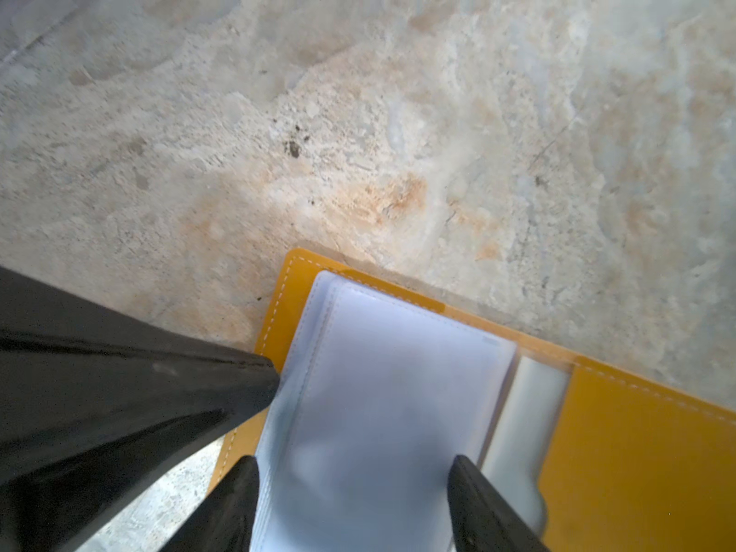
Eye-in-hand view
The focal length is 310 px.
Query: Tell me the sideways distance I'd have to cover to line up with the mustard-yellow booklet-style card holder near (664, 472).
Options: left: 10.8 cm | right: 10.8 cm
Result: right: 10.8 cm
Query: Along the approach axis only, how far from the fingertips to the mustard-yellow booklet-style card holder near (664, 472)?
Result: 0.5 cm
